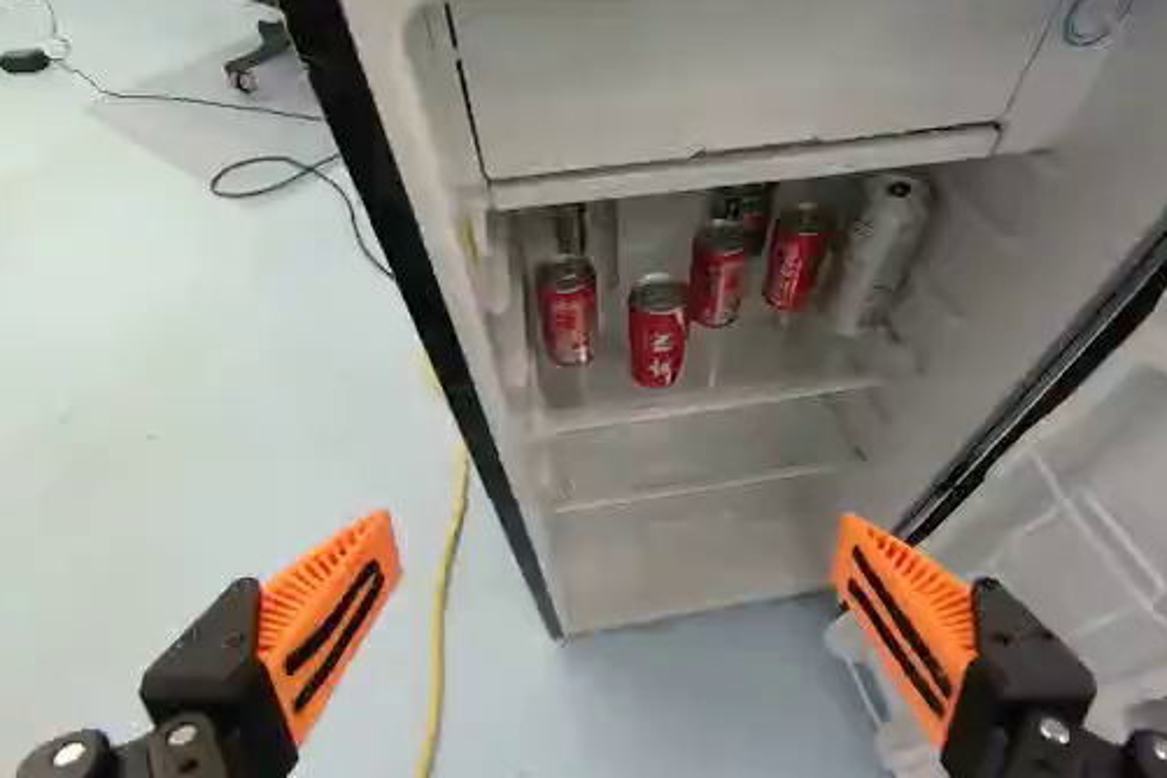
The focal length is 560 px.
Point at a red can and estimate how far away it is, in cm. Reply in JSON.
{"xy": [658, 299], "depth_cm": 49.5}
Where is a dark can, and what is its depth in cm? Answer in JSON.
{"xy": [564, 280], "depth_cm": 51.0}
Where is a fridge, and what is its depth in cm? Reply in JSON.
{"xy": [576, 36], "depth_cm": 26.9}
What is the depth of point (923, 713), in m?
0.132
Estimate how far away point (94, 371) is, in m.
1.107
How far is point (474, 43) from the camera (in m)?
0.263
